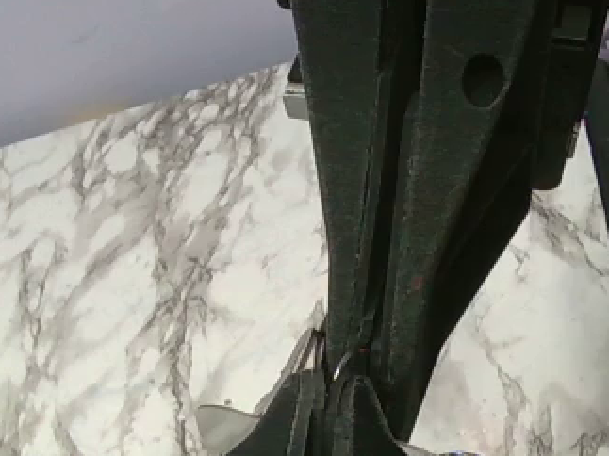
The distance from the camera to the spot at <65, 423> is 0.57 m.
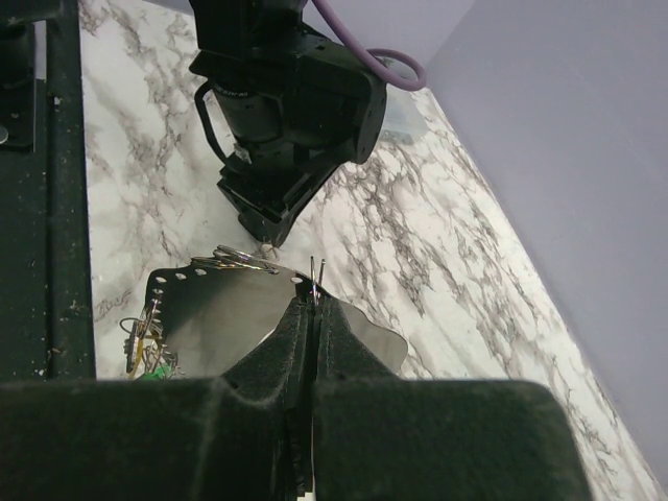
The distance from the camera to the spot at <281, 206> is 0.37 m.
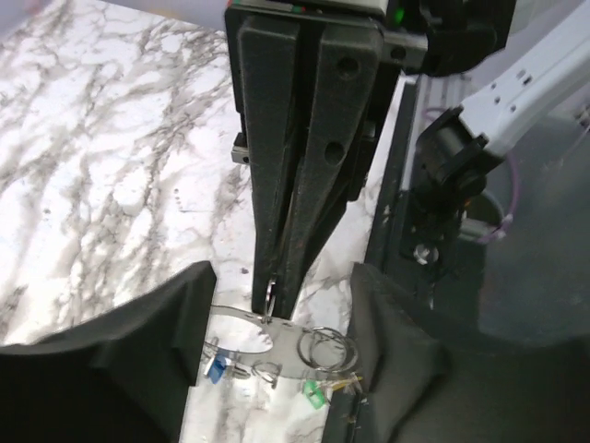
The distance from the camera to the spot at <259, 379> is 0.39 m.
